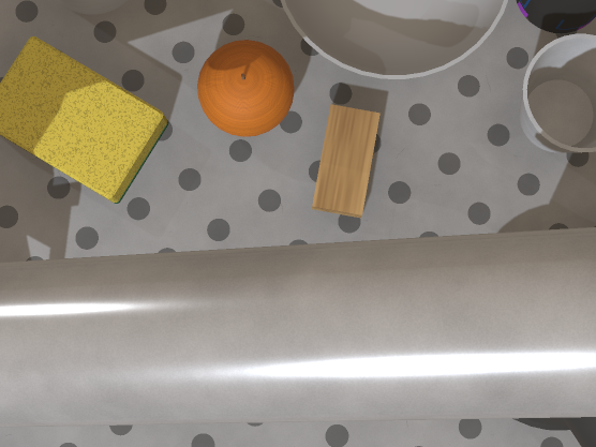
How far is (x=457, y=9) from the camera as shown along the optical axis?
0.841 meters

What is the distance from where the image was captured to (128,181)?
82.6cm

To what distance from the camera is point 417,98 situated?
84.8 centimetres

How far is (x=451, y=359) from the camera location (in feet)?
1.481

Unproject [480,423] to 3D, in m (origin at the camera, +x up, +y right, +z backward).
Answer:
(-0.148, 0.135, -0.823)

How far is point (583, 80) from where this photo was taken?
0.832 metres

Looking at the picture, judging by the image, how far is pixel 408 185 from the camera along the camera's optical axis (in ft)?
2.759

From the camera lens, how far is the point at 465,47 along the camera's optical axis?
2.643ft

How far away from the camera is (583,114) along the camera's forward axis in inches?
33.13

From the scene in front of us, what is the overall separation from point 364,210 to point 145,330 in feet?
1.228

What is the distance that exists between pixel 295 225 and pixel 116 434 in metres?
0.202

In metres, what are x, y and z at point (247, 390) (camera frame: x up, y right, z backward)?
(-0.072, -0.022, -0.481)

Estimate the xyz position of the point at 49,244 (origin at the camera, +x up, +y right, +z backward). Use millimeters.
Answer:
(-16, -185, -838)

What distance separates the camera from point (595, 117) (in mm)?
837

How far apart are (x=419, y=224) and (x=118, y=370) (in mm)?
390
